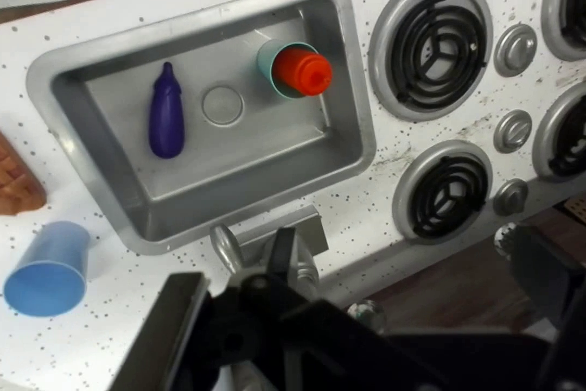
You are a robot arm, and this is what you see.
With y growing downward, would a filter keeping objects whose y is smaller than the y of the purple eggplant keep the burner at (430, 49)?
Options: no | yes

yes

Sliding the purple eggplant straight sideways in the image until it meets the burner, which direction would it travel: left or right?
Options: left | right

right

Leave the rightmost of the two items and take the other. Which one gets taken, the purple eggplant or the burner?
Options: the purple eggplant | the burner

the purple eggplant

After a quarter turn clockwise of the image, which of the purple eggplant or the burner lies closer to the right edge?
Options: the burner | the purple eggplant

the burner

